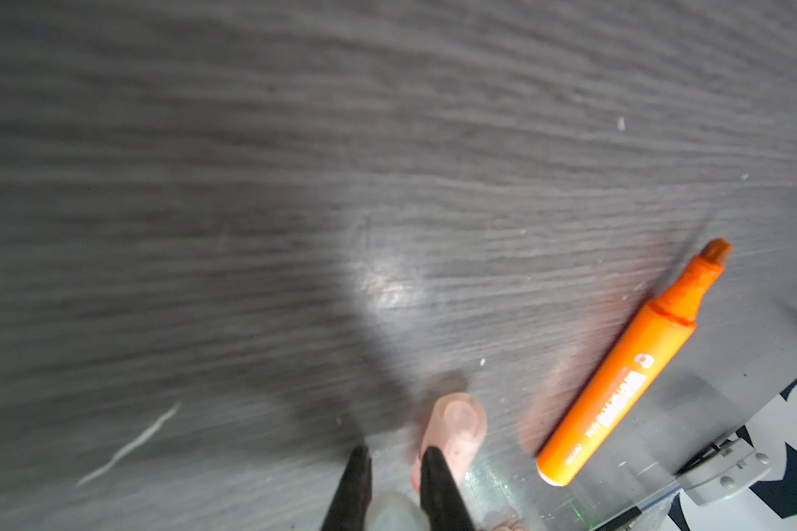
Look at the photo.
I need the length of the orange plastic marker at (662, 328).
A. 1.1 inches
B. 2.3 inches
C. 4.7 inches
C.
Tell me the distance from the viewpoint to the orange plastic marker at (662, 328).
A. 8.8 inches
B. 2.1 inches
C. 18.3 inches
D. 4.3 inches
D.
